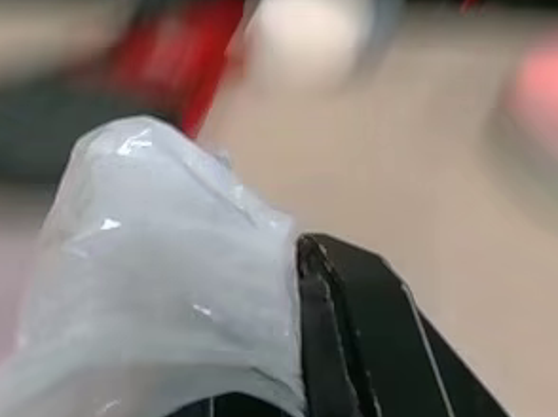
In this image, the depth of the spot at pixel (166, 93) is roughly 49 centimetres.
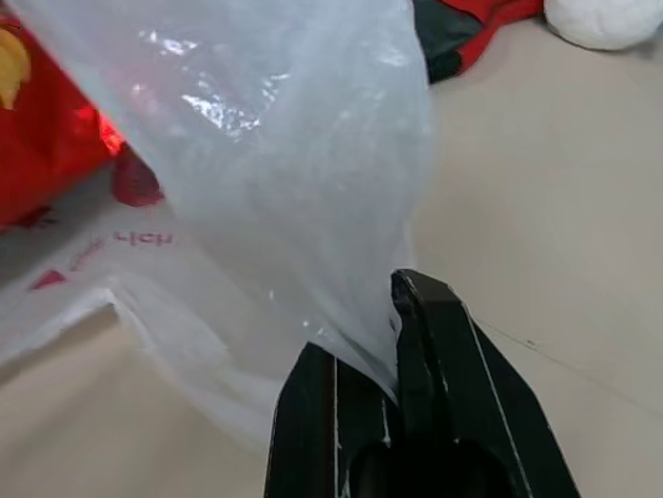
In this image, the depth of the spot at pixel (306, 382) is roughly 6 centimetres.
